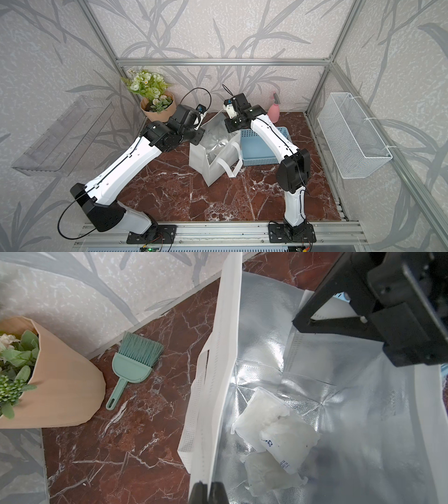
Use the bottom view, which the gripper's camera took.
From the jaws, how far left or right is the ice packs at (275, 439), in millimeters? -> It's 108 mm to the right.
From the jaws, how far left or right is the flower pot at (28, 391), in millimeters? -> It's 292 mm to the left.
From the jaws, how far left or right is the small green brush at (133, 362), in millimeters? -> It's 194 mm to the left.
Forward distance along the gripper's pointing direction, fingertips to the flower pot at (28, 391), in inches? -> Roughly 8.1 in.
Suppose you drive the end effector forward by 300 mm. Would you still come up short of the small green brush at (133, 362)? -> yes
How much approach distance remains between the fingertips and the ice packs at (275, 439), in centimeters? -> I'd say 17.0 cm.
